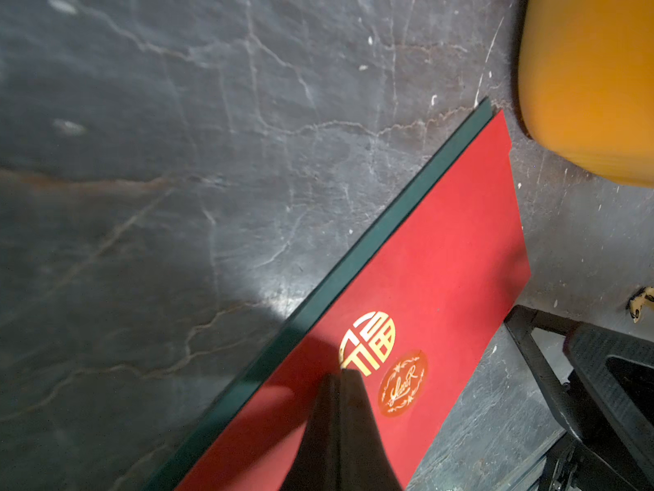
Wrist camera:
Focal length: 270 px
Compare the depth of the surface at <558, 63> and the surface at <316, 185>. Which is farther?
The surface at <558, 63>

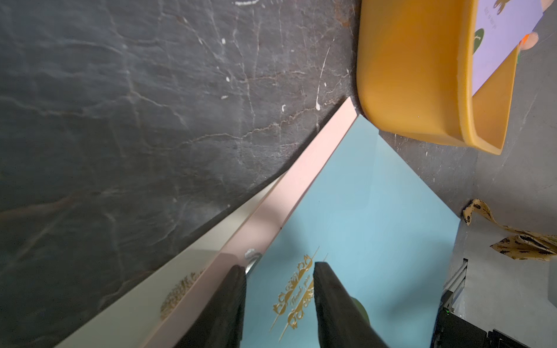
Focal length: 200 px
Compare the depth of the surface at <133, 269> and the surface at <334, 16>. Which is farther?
The surface at <334, 16>

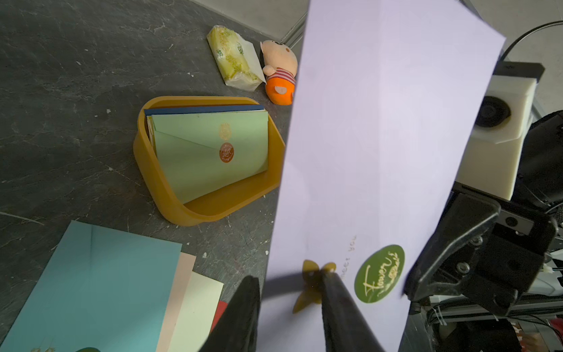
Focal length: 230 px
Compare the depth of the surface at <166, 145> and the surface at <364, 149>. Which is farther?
The surface at <166, 145>

